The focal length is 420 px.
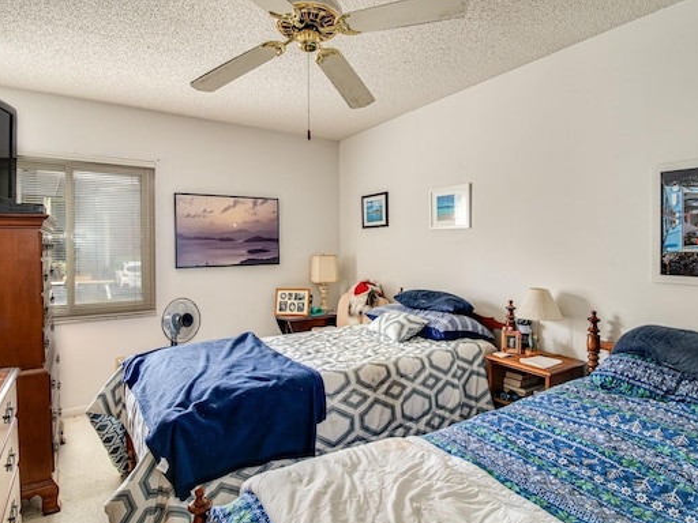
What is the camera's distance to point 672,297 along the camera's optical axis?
7.55ft

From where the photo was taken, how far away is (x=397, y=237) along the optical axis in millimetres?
4210

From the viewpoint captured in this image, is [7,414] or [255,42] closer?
[7,414]

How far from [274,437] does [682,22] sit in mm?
2954

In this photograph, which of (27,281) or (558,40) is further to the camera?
(558,40)

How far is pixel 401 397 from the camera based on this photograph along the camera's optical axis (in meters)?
2.49

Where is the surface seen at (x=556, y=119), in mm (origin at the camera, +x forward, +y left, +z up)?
(2843, -1381, 946)

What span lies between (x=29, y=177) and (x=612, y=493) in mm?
4170

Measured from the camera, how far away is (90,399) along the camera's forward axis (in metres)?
3.63

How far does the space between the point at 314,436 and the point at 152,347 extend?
2.54 meters

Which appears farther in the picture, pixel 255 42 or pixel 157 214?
pixel 157 214

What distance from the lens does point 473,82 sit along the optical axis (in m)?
3.30

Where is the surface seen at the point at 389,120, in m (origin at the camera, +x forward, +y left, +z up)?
(4.25, -0.40, 1.41)

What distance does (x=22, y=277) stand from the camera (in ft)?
6.97

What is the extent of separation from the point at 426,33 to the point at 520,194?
50.9 inches

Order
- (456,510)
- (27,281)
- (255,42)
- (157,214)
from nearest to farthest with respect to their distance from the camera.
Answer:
(456,510), (27,281), (255,42), (157,214)

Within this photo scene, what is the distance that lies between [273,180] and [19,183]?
2.18 meters

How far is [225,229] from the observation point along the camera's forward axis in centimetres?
425

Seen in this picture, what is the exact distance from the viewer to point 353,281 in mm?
4853

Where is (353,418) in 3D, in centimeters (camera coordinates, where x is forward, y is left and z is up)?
(228, -2, -85)

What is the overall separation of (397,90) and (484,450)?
2.82 meters

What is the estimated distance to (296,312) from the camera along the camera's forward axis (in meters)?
4.38

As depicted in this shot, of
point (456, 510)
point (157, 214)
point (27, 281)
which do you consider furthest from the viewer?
point (157, 214)
